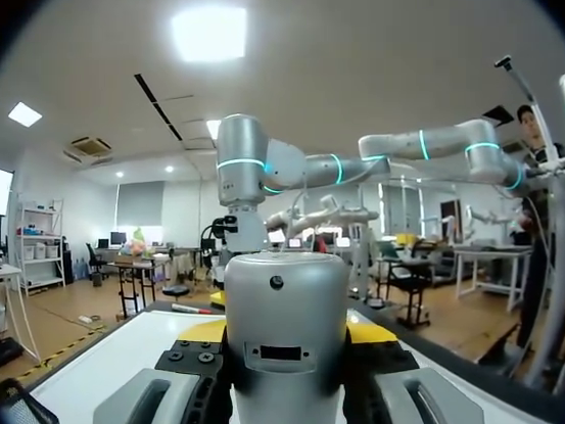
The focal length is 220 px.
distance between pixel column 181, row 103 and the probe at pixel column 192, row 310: 264.2 cm
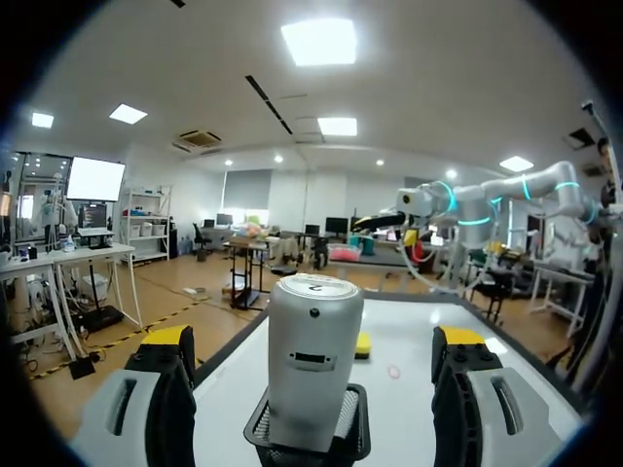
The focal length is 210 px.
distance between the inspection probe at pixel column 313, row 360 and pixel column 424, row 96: 279.4 cm
